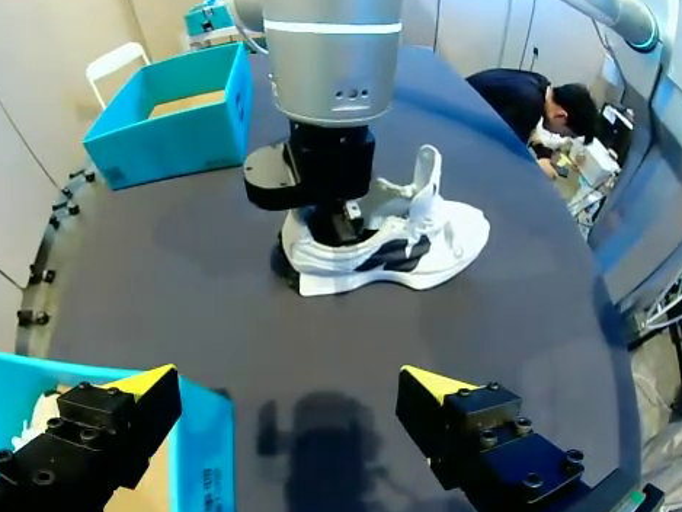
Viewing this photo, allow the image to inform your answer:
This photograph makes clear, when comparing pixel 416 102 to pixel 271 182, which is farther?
pixel 416 102

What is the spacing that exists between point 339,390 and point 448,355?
142 millimetres

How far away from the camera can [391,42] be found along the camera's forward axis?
0.168m

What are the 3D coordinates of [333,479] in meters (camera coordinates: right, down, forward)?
(0.003, 0.243, 0.273)

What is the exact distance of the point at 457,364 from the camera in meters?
0.350

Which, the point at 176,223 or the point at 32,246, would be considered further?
the point at 32,246

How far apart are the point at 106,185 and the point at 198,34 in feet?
4.892

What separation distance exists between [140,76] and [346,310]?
789mm

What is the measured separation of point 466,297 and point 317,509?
0.325 metres

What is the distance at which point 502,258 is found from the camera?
439mm

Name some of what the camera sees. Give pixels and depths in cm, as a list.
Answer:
- shoe [410,240]: 35.7 cm

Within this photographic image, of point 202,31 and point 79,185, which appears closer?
point 202,31

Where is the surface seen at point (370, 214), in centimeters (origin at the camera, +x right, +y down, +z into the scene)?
(3.7, -5.2, 38.4)

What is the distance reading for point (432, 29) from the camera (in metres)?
1.741

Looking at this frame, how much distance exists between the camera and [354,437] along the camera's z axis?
30.1 centimetres

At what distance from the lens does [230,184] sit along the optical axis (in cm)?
50.8

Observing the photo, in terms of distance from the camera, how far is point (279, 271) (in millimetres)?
414

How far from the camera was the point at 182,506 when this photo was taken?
0.478 feet
